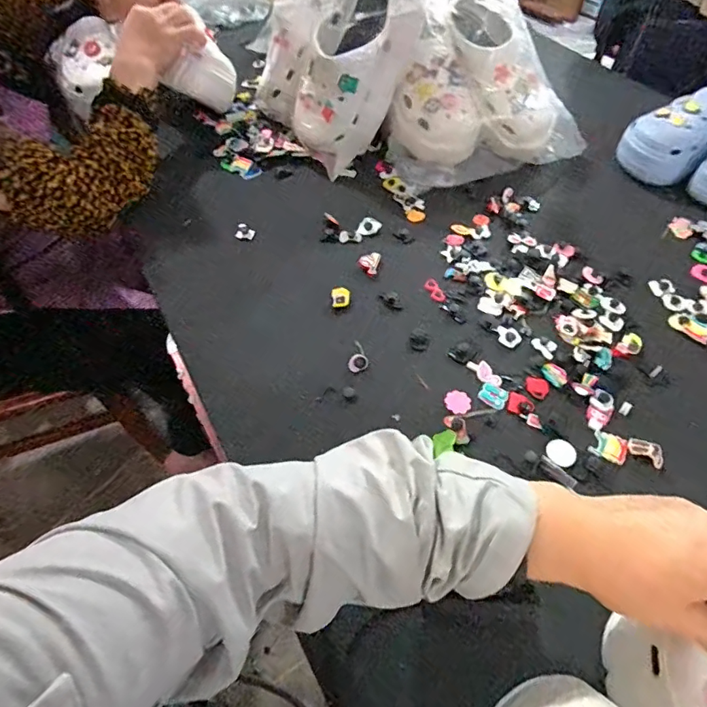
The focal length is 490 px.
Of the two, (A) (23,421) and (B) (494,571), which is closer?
(B) (494,571)

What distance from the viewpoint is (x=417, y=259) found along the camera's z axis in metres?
0.59

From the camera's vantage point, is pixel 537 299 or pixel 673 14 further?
pixel 673 14

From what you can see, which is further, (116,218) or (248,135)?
(248,135)

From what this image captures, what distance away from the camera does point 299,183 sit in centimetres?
68.9

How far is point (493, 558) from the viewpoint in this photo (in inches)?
10.58

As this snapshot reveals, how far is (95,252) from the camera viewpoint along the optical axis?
2.230 ft

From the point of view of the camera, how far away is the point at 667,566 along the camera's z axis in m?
0.26

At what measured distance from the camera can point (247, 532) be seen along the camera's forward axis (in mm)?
250

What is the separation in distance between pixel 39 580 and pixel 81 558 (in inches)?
0.70

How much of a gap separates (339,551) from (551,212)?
56.3 centimetres

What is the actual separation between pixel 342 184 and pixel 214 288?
240mm

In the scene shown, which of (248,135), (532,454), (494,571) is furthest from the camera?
(248,135)

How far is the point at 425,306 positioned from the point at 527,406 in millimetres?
157

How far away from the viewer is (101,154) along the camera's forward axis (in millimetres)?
590

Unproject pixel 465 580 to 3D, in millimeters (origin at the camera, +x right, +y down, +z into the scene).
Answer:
(62, 122, 274)

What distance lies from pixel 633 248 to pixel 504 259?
0.606 ft

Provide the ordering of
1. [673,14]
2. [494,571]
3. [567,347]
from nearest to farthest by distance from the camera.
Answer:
[494,571] < [567,347] < [673,14]

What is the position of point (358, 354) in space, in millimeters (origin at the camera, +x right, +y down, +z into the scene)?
(6, 0, 504)

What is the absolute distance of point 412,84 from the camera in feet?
2.17

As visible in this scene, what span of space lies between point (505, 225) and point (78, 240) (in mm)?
565

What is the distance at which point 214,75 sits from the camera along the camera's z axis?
2.372 ft

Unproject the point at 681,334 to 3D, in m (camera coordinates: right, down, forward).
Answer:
(0.370, -0.023, 0.535)
